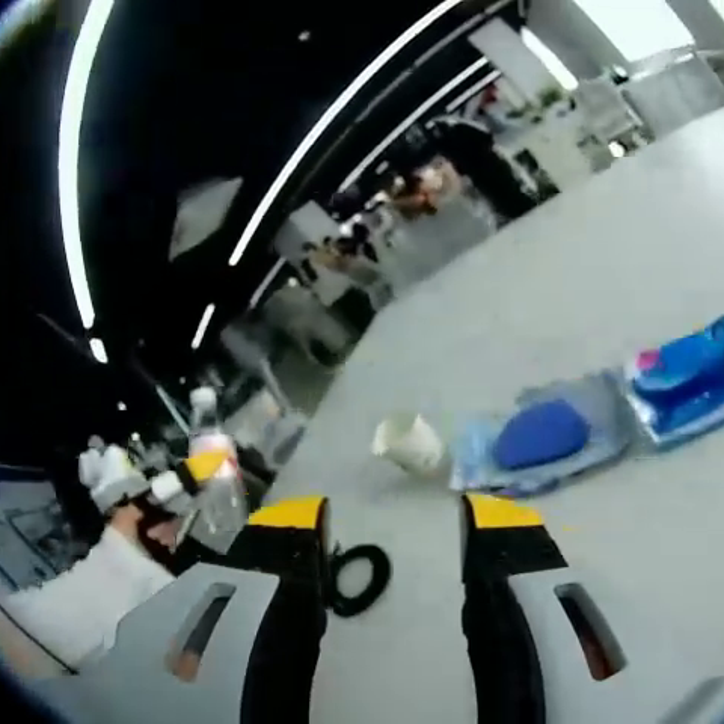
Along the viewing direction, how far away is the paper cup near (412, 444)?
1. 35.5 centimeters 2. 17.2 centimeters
1.
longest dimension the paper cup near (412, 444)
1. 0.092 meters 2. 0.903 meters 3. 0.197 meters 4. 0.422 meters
1.
